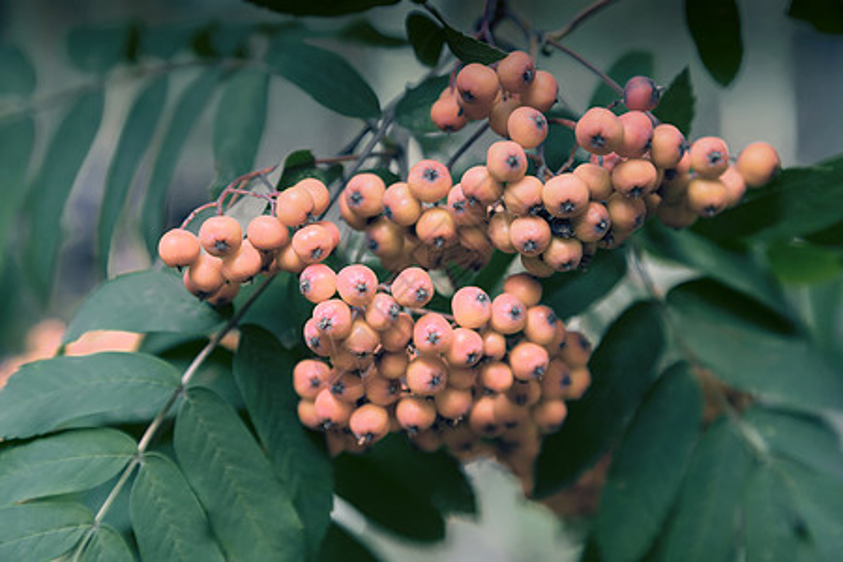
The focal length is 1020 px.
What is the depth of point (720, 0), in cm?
22.9
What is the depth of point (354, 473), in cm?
25.5
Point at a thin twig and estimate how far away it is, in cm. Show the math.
Location: (587, 64)
Edge pixels: (546, 38), (622, 90)
Size in the image = √((622 − 546)² + (90 − 38)²) = 92 px
Actual size ≈ 1.9 cm
Distance = focal length × actual size ÷ size in the image = 1020 × 1.9 ÷ 92 = 21.1 cm
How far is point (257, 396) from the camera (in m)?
0.223
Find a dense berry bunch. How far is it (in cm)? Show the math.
Location: (437, 366)
Edge pixels: (310, 347), (587, 384)
Size in the image = √((587 − 310)² + (384 − 347)²) = 279 px
Actual size ≈ 5.7 cm
Distance = focal length × actual size ÷ size in the image = 1020 × 5.7 ÷ 279 = 20.8 cm
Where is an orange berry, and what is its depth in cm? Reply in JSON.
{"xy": [600, 132], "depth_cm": 18.9}
